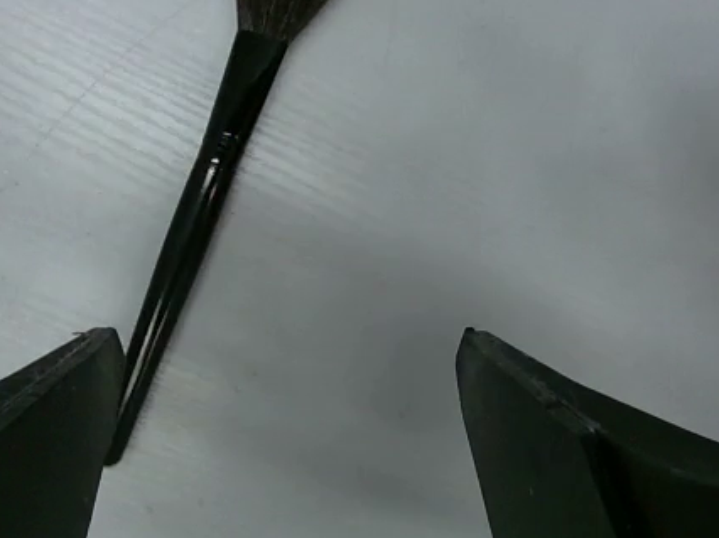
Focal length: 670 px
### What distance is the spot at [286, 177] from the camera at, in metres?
0.222m

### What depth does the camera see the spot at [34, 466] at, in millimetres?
96mm

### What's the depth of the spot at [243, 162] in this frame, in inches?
8.6in

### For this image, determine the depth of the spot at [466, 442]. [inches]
9.6in

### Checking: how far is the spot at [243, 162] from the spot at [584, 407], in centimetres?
14.9cm

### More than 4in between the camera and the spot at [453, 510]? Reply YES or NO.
YES

